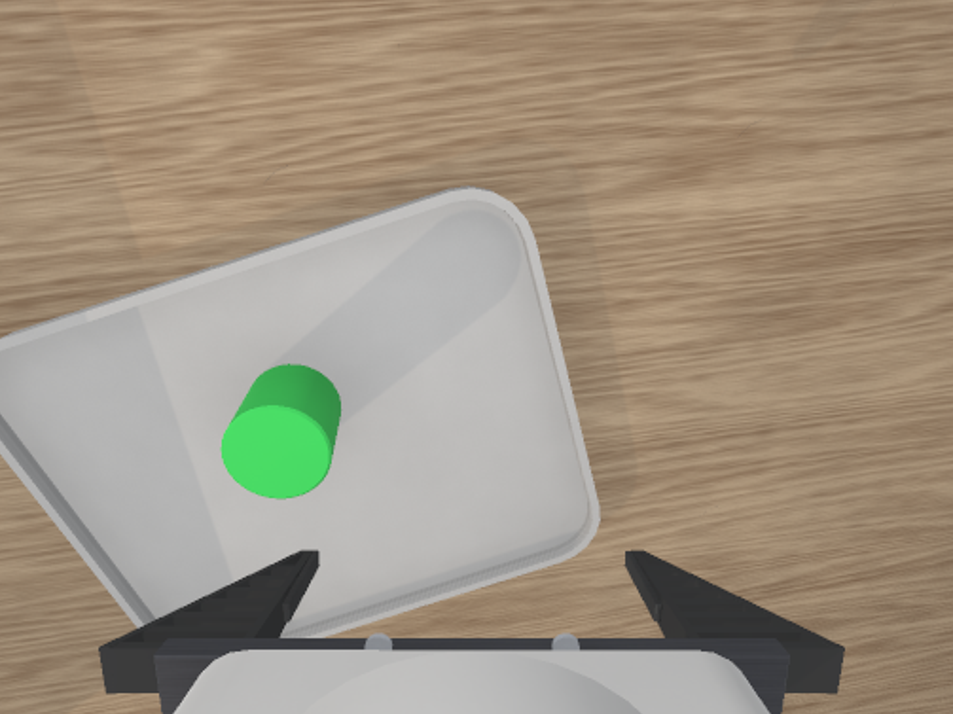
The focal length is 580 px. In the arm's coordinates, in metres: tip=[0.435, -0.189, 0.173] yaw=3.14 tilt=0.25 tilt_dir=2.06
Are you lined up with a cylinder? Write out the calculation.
Cylinder: pixel (283, 432)
Going straight down, the gripper lands at: (446, 412)
Gap right in the picture ≈ -0.057 m
Gap up in the picture ≈ 0.015 m (measured in the arm's xy plane; from this camera angle, the point appears below the landing spot)
Picture right, in the arm's axes = (cos(yaw), sin(yaw)) = (cos(3.14), sin(3.14)) = (-1.000, 0.002)
Picture up, in the arm's axes = (-sin(yaw), cos(yaw)) = (-0.002, -1.000)
Move = gap right × picture right + gap up × picture up = -0.057 × (-1.000, 0.002) + 0.015 × (-0.002, -1.000) = (0.057, -0.015) m
Goal = tip + move = (0.435, -0.189) + (0.057, -0.015) = (0.492, -0.204) m
Length of the move = √(0.057² + (-0.015)²) = 0.059 m
Lined up (within 0.02 m)? 0.059 ≥ 0.02, so no
